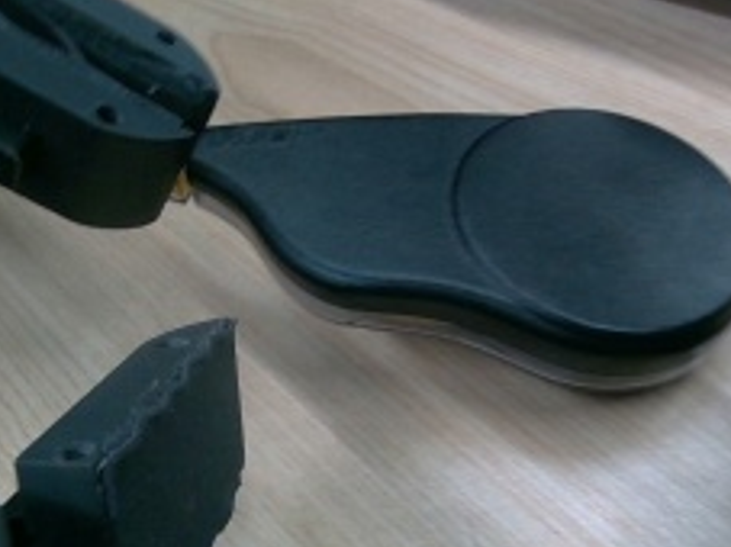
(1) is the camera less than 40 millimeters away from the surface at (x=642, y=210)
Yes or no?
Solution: No.
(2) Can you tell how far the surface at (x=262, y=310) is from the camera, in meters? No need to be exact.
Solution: ~0.14 meters.
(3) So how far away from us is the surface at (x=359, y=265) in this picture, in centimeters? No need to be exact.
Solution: ~10 centimeters.
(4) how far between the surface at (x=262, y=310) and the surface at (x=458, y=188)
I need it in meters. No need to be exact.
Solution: ~0.05 meters.
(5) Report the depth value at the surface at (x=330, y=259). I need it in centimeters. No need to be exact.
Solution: ~10 centimeters.
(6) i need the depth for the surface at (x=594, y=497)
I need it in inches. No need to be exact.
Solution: ~4 inches.
